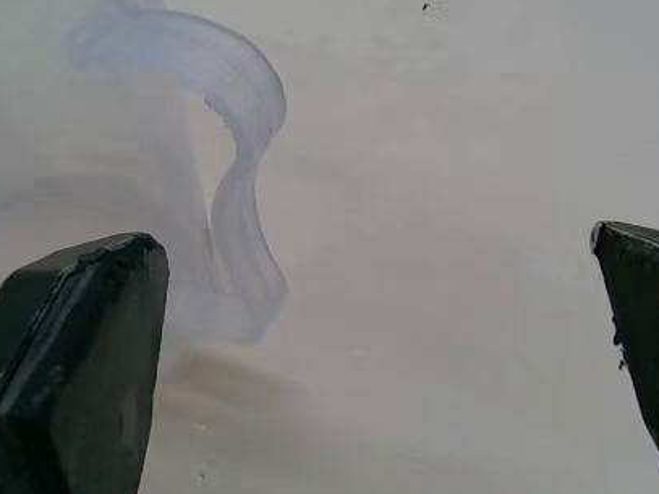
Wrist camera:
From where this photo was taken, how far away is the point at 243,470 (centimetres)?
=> The camera's distance to the point at 243,470 comes out to 14.1 centimeters.
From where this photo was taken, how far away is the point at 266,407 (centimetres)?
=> The camera's distance to the point at 266,407 comes out to 15.3 centimeters.
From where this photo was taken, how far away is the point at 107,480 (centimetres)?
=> The camera's distance to the point at 107,480 comes out to 7.0 centimeters.
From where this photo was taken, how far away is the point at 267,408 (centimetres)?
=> The camera's distance to the point at 267,408 comes out to 15.2 centimeters.
